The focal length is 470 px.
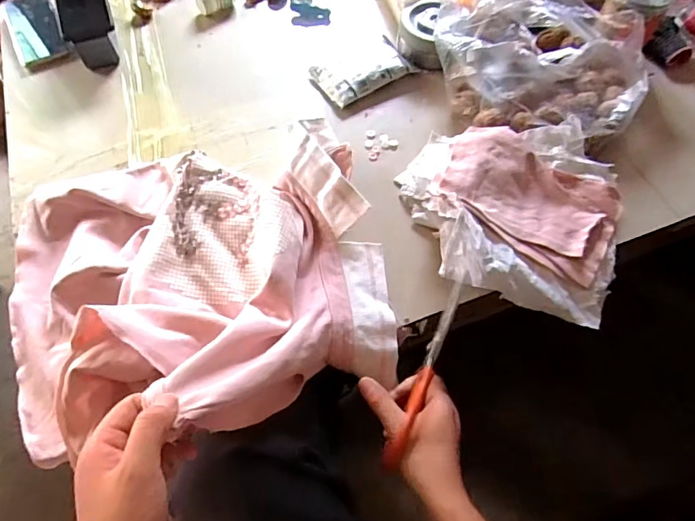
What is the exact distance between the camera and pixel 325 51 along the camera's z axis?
700 millimetres

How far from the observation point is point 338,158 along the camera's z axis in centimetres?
60.6

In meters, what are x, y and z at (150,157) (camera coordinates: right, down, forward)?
(-0.262, -0.137, 0.626)

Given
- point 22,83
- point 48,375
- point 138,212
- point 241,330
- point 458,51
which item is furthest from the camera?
point 22,83

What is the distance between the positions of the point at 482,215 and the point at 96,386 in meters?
0.435

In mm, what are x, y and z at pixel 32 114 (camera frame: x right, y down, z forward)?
(-451, -209, 671)

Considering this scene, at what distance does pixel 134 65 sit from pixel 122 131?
0.129 meters

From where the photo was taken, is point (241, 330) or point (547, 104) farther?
point (547, 104)

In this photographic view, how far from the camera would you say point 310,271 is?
1.770 ft

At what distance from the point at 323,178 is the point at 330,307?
0.155 m

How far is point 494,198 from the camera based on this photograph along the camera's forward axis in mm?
565

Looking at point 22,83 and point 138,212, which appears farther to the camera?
point 22,83

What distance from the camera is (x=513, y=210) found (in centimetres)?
56.3

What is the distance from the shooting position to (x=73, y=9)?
0.659 m

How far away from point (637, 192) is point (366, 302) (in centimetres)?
39.9

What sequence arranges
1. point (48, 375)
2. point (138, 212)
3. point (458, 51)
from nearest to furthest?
point (48, 375), point (138, 212), point (458, 51)

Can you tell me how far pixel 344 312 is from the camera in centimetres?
48.9

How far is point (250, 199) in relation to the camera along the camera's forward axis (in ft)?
1.744

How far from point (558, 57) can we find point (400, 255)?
0.347m

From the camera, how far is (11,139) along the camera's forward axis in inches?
25.18

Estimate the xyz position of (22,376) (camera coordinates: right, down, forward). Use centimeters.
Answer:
(-34.1, 12.2, 49.3)

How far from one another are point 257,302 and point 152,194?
210 millimetres

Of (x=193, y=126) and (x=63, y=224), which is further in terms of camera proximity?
(x=193, y=126)
